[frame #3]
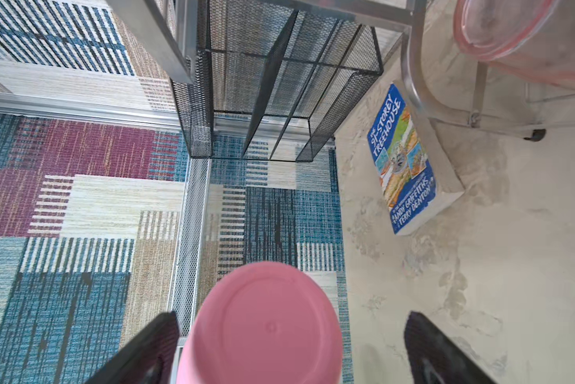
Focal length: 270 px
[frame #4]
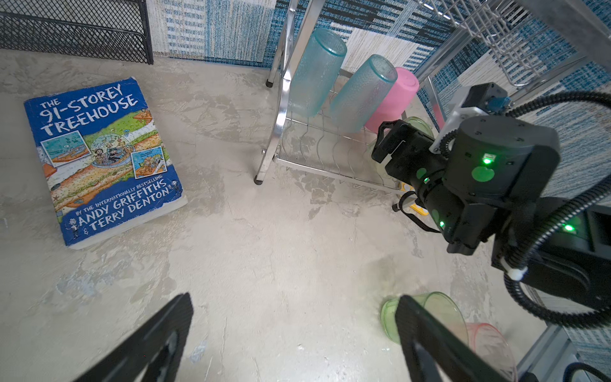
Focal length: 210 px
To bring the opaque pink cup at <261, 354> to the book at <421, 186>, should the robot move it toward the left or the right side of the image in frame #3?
Right.
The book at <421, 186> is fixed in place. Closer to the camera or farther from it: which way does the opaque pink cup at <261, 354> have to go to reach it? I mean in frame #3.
Farther.
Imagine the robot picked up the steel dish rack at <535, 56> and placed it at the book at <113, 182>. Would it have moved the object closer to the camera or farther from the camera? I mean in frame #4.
Closer.
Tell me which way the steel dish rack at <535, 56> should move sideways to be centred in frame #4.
Left.
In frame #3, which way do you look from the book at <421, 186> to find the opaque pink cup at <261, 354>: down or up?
Down.
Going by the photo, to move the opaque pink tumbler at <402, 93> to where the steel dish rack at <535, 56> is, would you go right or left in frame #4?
Right.
